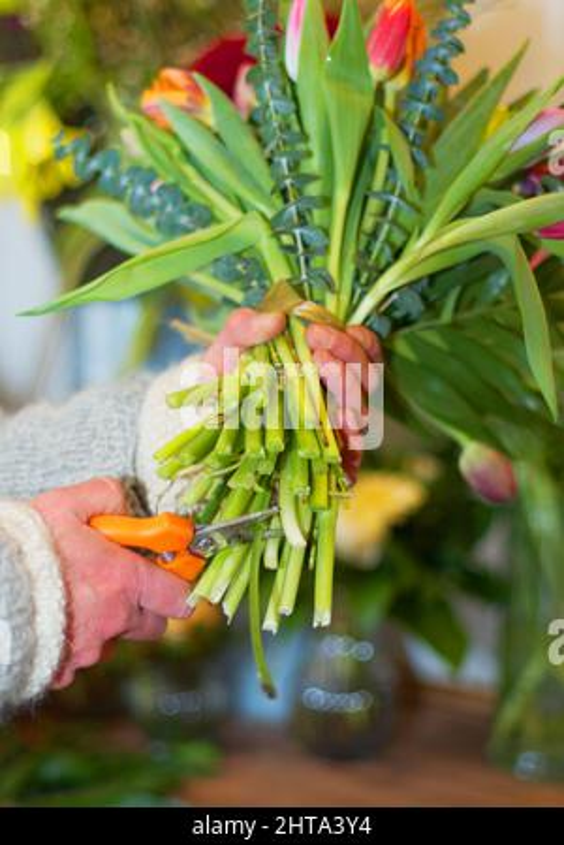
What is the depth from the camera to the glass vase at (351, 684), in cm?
98.5
